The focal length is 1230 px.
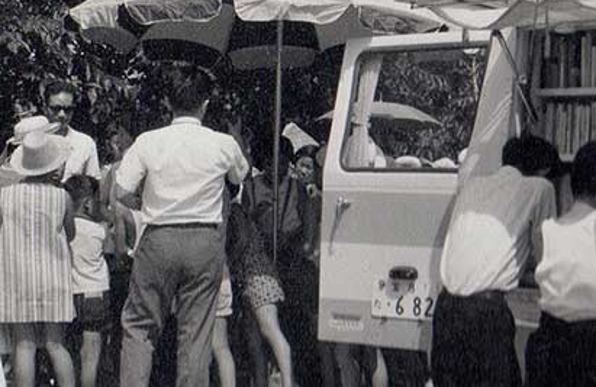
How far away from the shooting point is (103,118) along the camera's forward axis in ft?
27.3

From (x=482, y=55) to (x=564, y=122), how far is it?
1.57ft

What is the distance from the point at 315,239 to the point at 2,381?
1.96 metres

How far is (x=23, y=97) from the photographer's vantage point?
829 centimetres

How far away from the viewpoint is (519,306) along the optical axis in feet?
14.5

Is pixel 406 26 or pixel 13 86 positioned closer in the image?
pixel 406 26

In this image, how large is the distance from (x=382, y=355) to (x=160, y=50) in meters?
2.89

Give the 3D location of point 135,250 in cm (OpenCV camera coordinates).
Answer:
(-71, 25, 538)

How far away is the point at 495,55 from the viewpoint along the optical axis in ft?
15.2

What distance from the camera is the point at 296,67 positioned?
7570 millimetres

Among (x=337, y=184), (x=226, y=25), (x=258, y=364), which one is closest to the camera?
(x=337, y=184)

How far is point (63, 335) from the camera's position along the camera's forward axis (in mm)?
5692

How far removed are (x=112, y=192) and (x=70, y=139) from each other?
0.38 m

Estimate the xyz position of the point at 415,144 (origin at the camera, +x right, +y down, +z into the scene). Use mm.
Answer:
(488, -205, 5148)

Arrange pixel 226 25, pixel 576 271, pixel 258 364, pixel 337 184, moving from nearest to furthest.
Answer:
1. pixel 576 271
2. pixel 337 184
3. pixel 258 364
4. pixel 226 25

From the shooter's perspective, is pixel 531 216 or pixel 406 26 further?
pixel 406 26

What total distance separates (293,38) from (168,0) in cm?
151

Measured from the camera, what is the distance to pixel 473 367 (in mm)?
4235

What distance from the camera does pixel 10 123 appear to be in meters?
8.46

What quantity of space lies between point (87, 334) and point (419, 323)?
6.24 ft

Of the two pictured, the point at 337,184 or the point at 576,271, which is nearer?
the point at 576,271

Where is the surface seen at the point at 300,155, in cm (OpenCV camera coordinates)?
(1, -19, 624)

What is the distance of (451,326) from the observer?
4.26m
